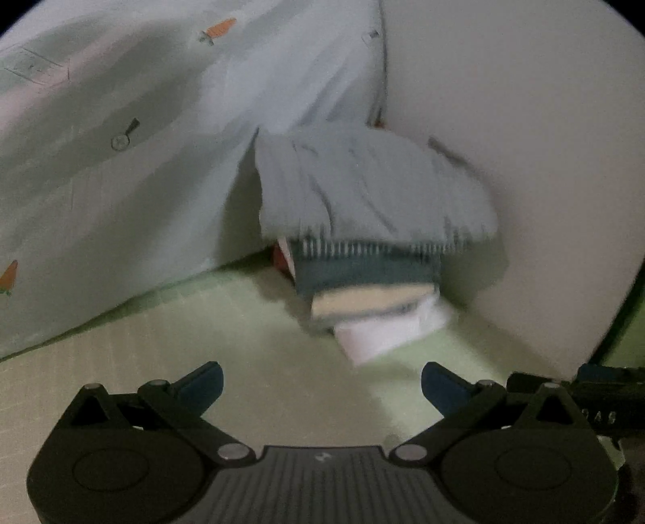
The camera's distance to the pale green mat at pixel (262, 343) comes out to 43.3 centimeters.
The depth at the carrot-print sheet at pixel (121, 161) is 33.4 centimeters.
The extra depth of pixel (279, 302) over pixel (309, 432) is 20.1 centimeters.
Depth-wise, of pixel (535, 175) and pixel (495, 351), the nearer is pixel (535, 175).
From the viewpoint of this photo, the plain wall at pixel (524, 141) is 35.8 centimeters away.
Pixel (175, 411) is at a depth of 7.3 centimeters.
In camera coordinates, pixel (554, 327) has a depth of 40.8 centimeters.
